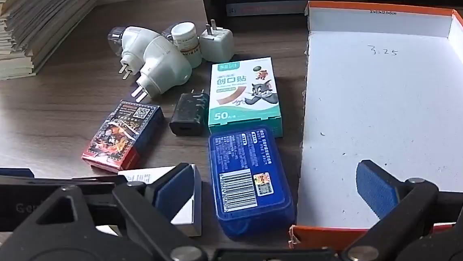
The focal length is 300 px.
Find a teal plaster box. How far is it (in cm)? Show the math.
Position in the image: (246, 93)
Edges: (209, 97), (278, 97)
Size in pixels = 278 - 209 = 69 px
Real size ≈ 7.1 cm
Depth = focal length × real size / size in pixels = 300 × 7.1 / 69 = 30.9 cm
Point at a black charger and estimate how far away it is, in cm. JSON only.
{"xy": [189, 113], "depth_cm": 30.3}
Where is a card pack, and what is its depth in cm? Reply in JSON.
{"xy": [122, 135], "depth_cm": 28.7}
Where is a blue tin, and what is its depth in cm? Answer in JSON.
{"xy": [250, 178], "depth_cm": 22.8}
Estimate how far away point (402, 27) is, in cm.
41.8
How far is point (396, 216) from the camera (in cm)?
7.0
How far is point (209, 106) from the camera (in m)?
0.32
